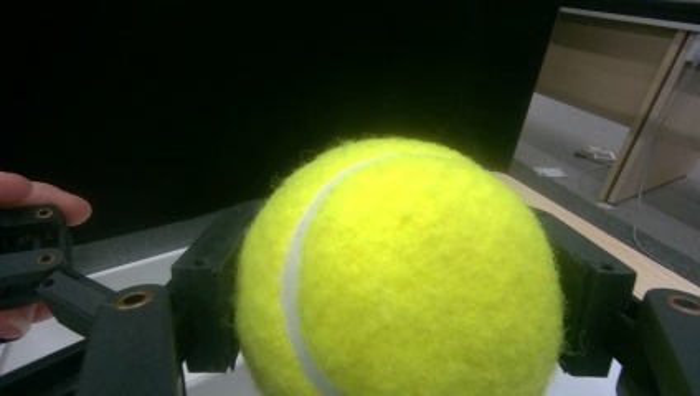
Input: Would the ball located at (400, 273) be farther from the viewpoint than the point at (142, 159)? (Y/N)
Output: N
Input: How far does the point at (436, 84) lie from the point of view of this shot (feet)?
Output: approximately 4.2ft
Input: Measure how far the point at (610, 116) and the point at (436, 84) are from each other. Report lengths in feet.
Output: approximately 2.4ft
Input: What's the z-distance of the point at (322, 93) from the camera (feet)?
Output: approximately 3.7ft
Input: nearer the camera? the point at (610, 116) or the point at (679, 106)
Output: the point at (679, 106)
